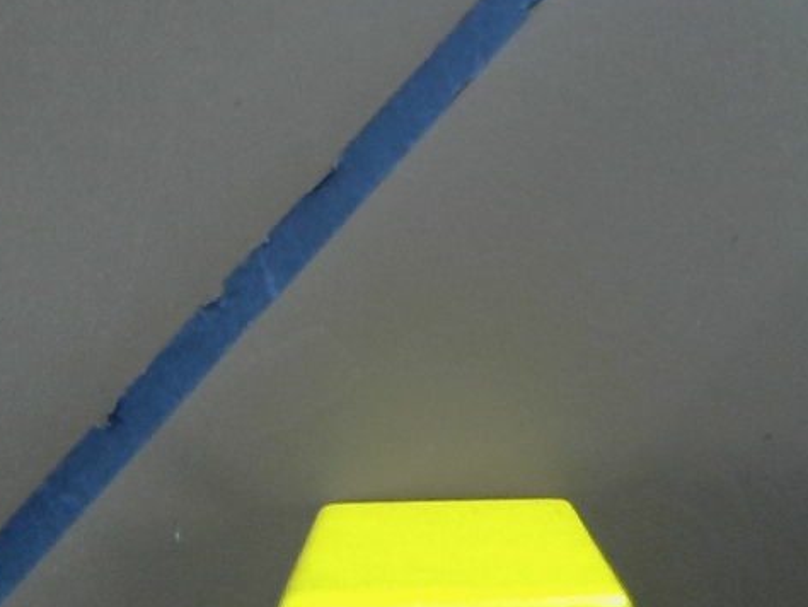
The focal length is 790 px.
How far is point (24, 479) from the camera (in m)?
0.154
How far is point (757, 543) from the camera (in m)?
0.160
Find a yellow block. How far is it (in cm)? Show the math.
Position in the image: (455, 566)
Edges: (294, 566), (611, 566)
Size in the image = 611 - 294 = 317 px
Real size ≈ 5.0 cm
Distance = focal length * real size / size in the image = 790 * 5.0 / 317 = 12.5 cm
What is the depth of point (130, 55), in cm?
15.7
